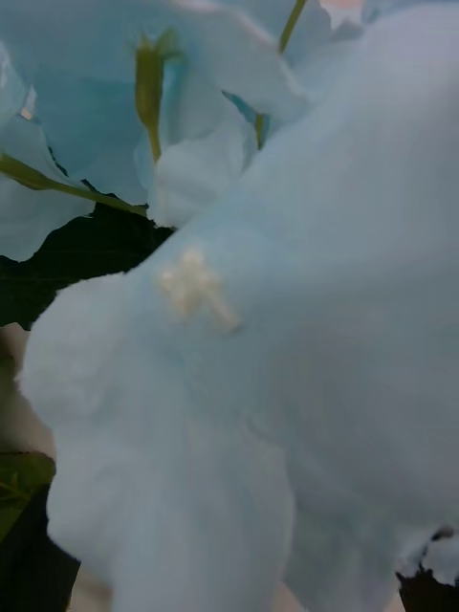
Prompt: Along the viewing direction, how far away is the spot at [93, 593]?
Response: 14.5 cm

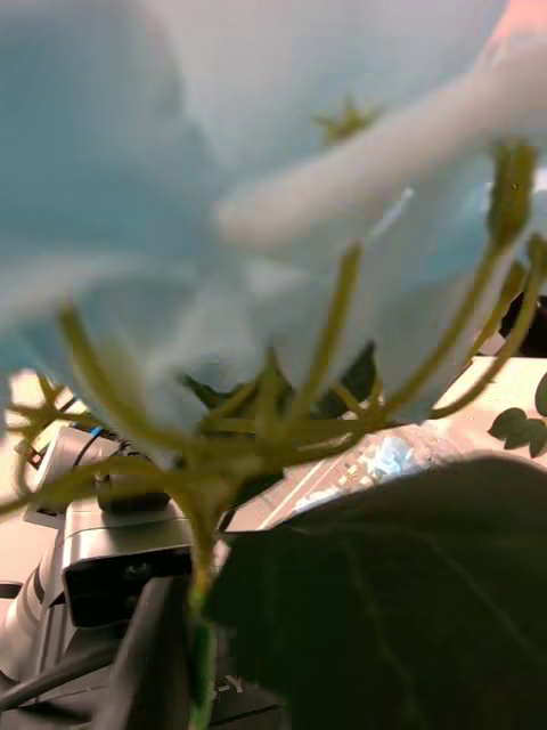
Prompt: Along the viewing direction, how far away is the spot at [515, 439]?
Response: 59.5 cm

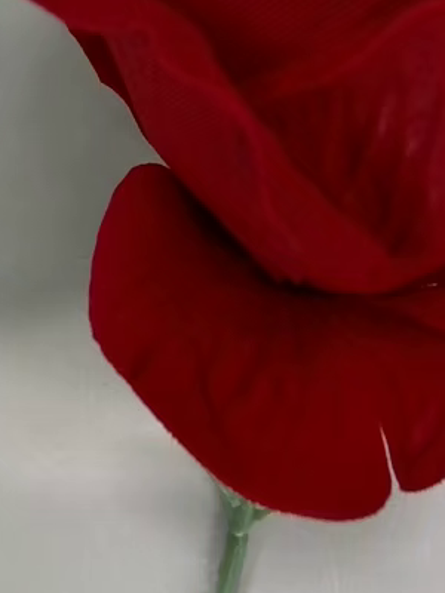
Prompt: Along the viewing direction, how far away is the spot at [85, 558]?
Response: 16.2 cm

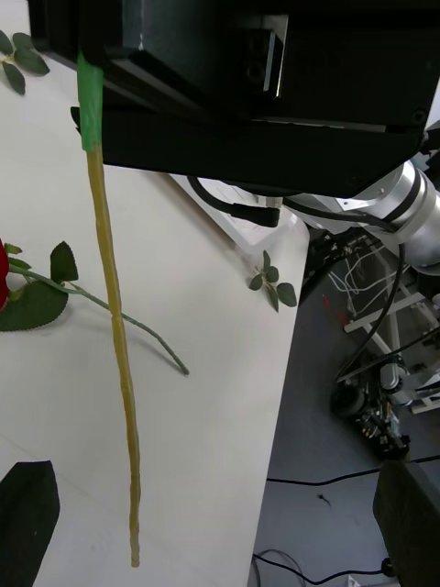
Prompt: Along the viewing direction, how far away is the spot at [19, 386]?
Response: 31.3 cm

